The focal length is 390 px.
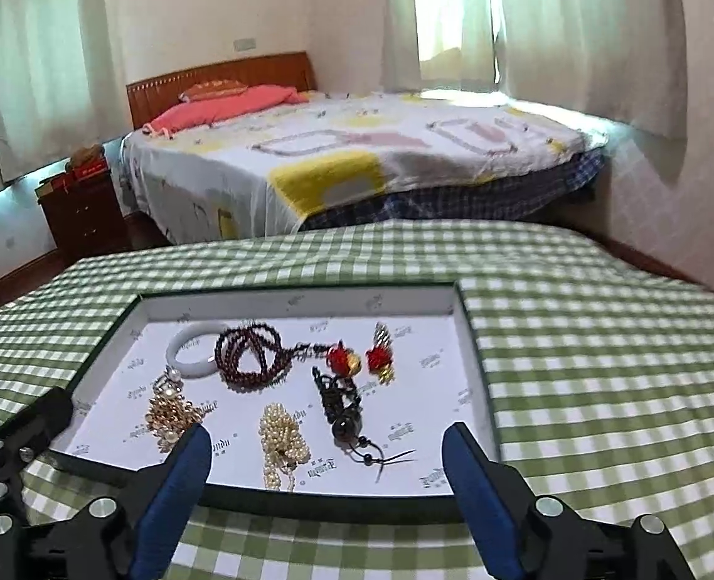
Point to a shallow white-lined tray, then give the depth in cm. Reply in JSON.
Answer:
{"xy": [472, 353], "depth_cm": 28.2}

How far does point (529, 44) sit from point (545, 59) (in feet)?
0.320

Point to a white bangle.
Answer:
(193, 349)

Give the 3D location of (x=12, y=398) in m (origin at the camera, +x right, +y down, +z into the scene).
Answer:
(-0.375, 0.108, 0.285)

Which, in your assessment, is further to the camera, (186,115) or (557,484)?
(186,115)

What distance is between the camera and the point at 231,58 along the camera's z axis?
2309 mm

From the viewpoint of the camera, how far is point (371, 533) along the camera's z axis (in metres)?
0.190

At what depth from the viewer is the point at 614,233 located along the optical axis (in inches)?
56.31

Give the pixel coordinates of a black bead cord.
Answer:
[342, 406]

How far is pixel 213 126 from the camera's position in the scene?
1700 millimetres

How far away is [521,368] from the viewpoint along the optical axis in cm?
29.7

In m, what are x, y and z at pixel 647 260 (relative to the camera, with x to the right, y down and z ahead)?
(1.260, -0.166, 1.329)

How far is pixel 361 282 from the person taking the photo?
0.358m

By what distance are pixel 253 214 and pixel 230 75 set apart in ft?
7.374

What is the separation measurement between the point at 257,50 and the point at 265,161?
7.723 feet

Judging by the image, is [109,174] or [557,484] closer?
[557,484]

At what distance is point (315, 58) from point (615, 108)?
2.178m

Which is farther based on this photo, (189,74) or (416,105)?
(189,74)

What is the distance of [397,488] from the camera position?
0.701ft

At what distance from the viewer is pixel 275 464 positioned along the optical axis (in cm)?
23.2
